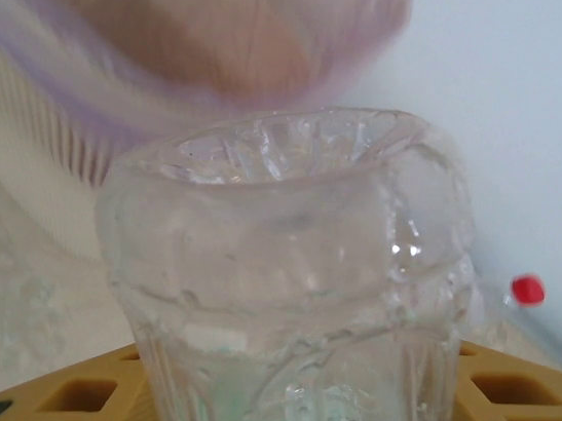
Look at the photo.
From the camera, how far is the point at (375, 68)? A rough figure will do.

56 cm.

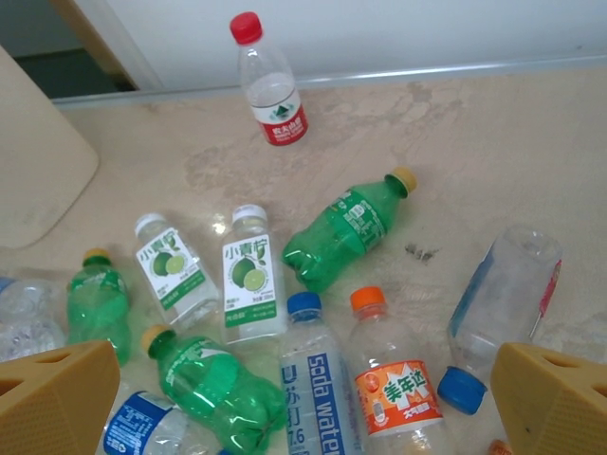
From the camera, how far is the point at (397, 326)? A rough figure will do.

31 cm.

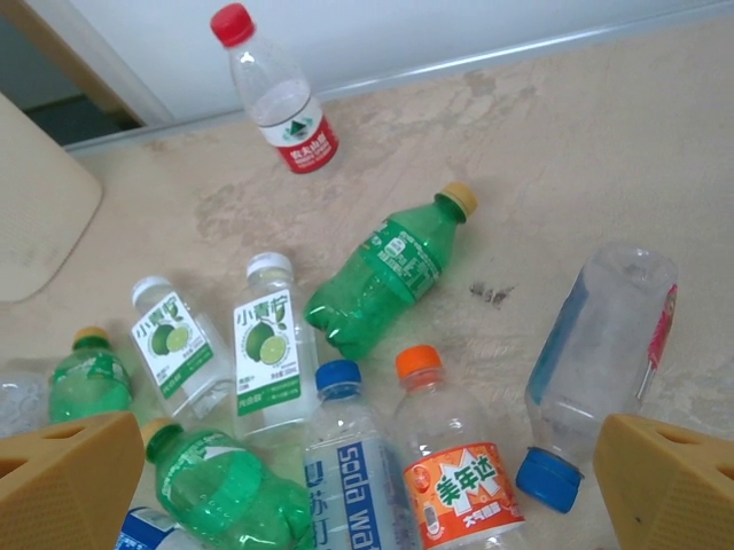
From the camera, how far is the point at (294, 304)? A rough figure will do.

36 cm.

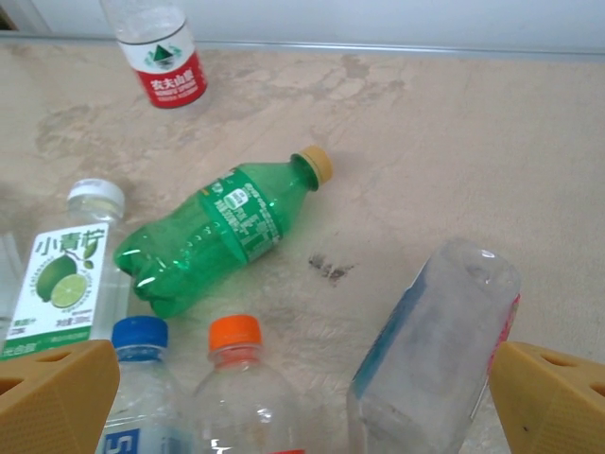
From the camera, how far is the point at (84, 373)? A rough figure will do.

8 cm.

